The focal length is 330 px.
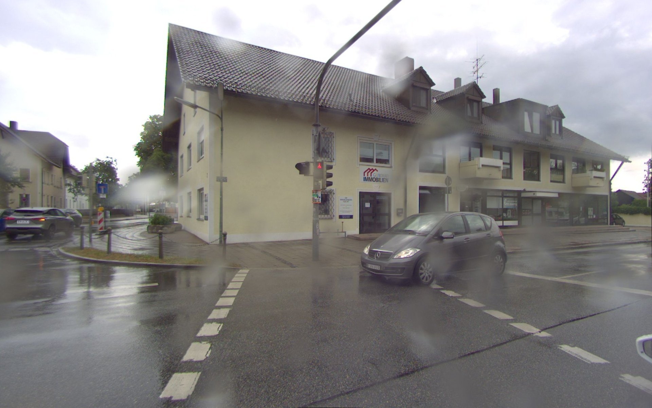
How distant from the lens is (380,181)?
18227 millimetres

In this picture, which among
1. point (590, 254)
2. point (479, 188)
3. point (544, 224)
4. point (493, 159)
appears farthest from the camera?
point (544, 224)

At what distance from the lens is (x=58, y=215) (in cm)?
1881

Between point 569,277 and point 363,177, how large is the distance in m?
10.9

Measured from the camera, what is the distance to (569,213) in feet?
109

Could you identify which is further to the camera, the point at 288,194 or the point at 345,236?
the point at 345,236

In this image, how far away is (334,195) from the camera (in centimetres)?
1682

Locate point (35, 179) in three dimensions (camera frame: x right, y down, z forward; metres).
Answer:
(-40.07, -3.54, 45.67)

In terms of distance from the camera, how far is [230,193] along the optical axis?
14273mm

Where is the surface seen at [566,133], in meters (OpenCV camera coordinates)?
(22.20, -6.49, 31.18)

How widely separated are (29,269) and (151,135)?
17.9 meters

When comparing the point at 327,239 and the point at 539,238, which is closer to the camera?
the point at 327,239

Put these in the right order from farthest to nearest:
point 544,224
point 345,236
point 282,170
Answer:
point 544,224
point 345,236
point 282,170

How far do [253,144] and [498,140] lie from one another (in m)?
17.4

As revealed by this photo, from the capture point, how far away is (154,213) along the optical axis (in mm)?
19497

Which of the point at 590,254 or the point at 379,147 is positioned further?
the point at 379,147

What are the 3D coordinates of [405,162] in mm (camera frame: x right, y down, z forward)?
(4433, -2410, 19125)

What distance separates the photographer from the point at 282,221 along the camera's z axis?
15435 mm

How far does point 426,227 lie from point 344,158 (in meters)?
9.92

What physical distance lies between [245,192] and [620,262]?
526 inches

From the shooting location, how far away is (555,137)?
27.2m

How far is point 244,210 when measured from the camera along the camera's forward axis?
14552 mm

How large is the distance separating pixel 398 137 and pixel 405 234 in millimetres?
11926
